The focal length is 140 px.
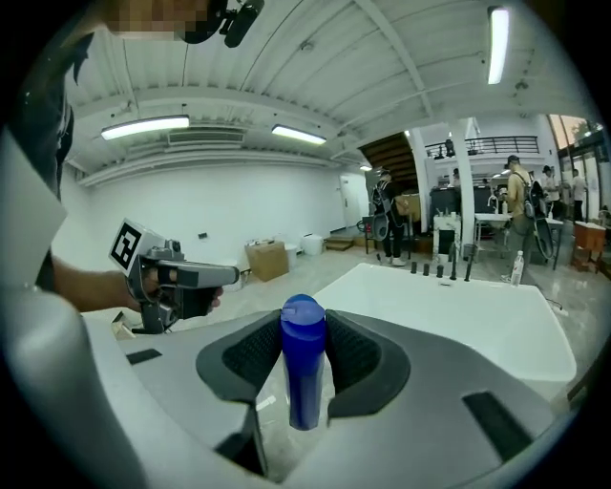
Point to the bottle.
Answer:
[304, 368]

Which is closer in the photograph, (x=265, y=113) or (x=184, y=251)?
(x=265, y=113)

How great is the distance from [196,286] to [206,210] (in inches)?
120.41

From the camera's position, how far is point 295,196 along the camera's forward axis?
12.249 feet

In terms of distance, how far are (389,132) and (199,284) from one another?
3.889m

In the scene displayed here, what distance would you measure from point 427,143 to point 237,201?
16.974 ft

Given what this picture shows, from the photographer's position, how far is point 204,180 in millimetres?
2414

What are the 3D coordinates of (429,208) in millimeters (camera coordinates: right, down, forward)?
(2797, -763, 2669)

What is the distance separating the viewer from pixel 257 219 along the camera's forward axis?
10.346 ft

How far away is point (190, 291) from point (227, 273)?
2.96 inches

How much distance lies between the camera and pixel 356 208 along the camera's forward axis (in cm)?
539.4

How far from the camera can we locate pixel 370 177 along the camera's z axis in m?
3.264

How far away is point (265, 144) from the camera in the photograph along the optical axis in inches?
112.40

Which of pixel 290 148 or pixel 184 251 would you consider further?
pixel 290 148

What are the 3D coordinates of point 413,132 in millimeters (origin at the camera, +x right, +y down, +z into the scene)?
(2523, -2585, 2425)

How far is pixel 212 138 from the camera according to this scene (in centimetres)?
194.5

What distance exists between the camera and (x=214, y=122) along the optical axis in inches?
66.75

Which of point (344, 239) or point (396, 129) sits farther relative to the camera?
point (344, 239)
